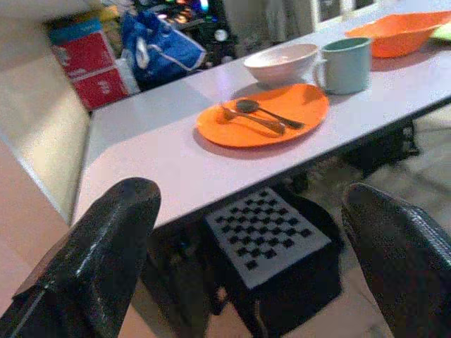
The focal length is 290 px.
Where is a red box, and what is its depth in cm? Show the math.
Pixel: (99, 88)
Endpoints: (78, 95), (121, 80)
Size in pixels = sqrt((121 - 78)^2 + (95 - 80)^2) = 46 px
Actual size ≈ 13.1 cm
Depth = focal length * actual size / size in pixels = 290 * 13.1 / 46 = 82.6 cm
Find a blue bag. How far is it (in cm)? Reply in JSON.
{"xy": [160, 54], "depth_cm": 93.2}
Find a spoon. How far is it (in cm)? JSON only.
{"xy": [246, 105], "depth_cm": 53.2}
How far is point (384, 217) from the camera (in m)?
0.077
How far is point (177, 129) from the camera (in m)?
0.551
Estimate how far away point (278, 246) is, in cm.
81.7
